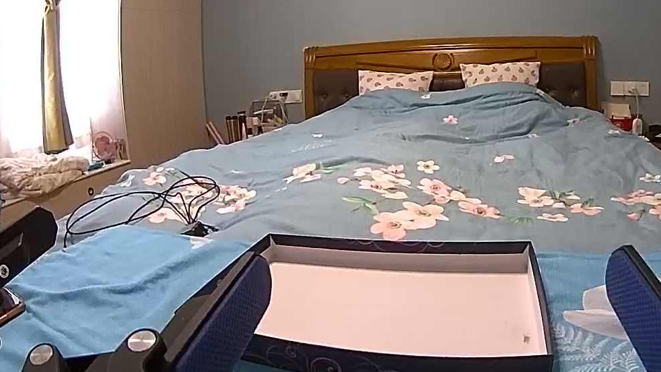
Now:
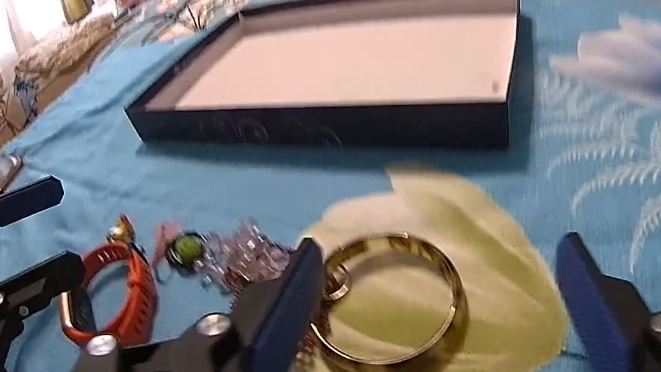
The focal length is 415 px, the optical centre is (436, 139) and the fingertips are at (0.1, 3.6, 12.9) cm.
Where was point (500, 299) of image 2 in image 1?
out of view
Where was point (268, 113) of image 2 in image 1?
[345, 353]
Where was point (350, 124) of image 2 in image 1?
[424, 371]
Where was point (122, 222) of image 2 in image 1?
out of view
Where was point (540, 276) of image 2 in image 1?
out of view
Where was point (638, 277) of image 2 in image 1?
out of view
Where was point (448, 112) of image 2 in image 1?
[508, 365]
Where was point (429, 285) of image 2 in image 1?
out of view
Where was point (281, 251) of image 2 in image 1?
out of view
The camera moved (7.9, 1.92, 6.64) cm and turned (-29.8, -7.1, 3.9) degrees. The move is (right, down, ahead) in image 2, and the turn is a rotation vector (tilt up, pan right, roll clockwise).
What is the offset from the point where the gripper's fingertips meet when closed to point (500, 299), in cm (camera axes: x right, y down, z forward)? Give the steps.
Match in image 1: out of view, so can't triangulate
Depth ≈ 14.9 cm
Right of the camera ≈ 2.4 cm
Down from the camera ≈ 6.1 cm
From the fingertips = (right, down, depth) − fingertips = (2.4, 6.1, 14.9) − (0.1, 3.6, 12.9) = (2.3, 2.5, 2.0) cm
If I closed now, would that point be between the fingertips? no
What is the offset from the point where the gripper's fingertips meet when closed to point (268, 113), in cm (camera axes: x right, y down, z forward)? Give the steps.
Match in image 1: (345, 353)
Lens distortion: noticeable, but triangulation still works here
Without the rotation = (345, 353) rotated by (29.8, 7.1, -3.9) degrees = (412, 122)
Parallax in x = 412 − 268 = 144 px
Pixels from centre = 412 − 436 = -24 px
Depth = (focal length × move right − pixels from centre × move ahead) / parallax = (415 × 7.9 − (-24) × 6.64) / 144 = (3278.5 − (-159.36)) / 144 = 3437.86 / 144 = 23.9 cm
Right of the camera ≈ -10.3 cm
Down from the camera ≈ -1.6 cm
From the fingertips = (right, down, depth) − fingertips = (-10.3, -1.6, 23.9) − (0.1, 3.6, 12.9) = (-10.4, -5.2, 11.0) cm
If I closed now, would that point be between the fingertips? no
